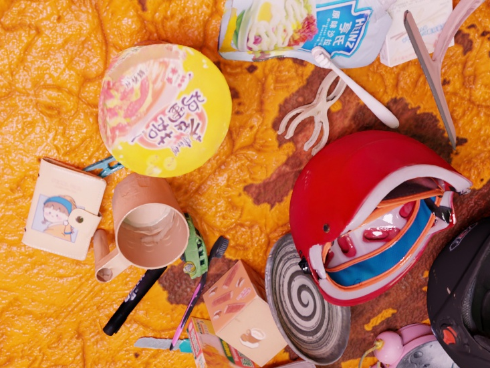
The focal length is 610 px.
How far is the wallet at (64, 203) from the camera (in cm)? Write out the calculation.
Opposite edges: (75, 168), (55, 254)
Real span ≈ 10.7 cm
Span in pixels = √((75 - 55)² + (254 - 168)²) = 88 px
Distance = focal length · real span / span in pixels = 610 · 10.7 / 88 = 74.2 cm
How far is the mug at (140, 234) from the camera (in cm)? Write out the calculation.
Opposite edges: (141, 175), (141, 268)
Real span ≈ 11.1 cm
Span in pixels = 268 - 175 = 93 px
Distance = focal length · real span / span in pixels = 610 · 11.1 / 93 = 72.8 cm
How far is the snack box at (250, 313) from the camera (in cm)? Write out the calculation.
Opposite edges: (224, 273), (264, 365)
Real span ≈ 13.6 cm
Span in pixels = √((264 - 224)² + (365 - 273)²) = 100 px
Distance = focal length · real span / span in pixels = 610 · 13.6 / 100 = 83.0 cm
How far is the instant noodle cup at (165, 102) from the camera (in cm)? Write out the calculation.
Opposite edges: (98, 108), (232, 108)
Real span ≈ 14.5 cm
Span in pixels = 232 - 98 = 134 px
Distance = focal length · real span / span in pixels = 610 · 14.5 / 134 = 66.0 cm
